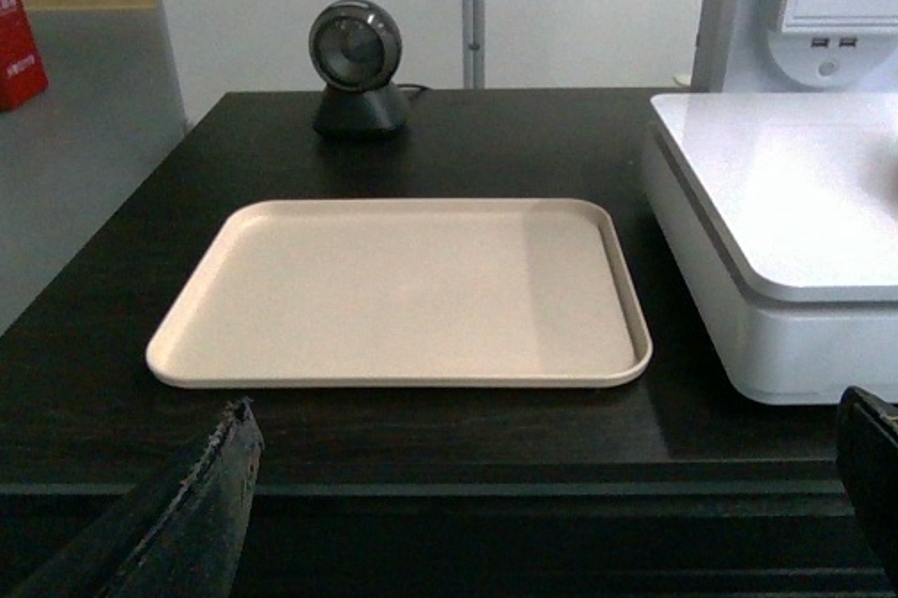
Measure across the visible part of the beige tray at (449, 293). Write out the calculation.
Actual span ≈ 30.1 cm
Edge pixels: (181, 293), (634, 293)
Span in the image = 634 − 181 = 453 px
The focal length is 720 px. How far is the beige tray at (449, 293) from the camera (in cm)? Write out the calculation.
Distance from the camera = focal length × actual span ÷ span in the image = 720 × 30.1 ÷ 453 = 47.8 cm
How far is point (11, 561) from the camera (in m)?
0.40
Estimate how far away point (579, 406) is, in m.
0.40
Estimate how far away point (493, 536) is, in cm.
36.8
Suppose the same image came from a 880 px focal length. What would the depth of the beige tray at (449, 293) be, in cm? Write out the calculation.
Distance from the camera = focal length × actual span ÷ span in the image = 880 × 30.1 ÷ 453 = 58.5 cm
